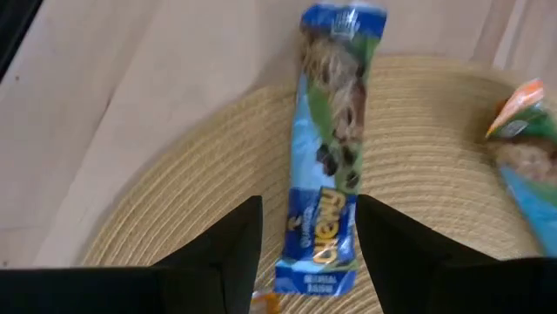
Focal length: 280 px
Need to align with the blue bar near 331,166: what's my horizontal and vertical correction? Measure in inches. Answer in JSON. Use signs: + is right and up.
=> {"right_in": 0.5, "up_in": 0.3}
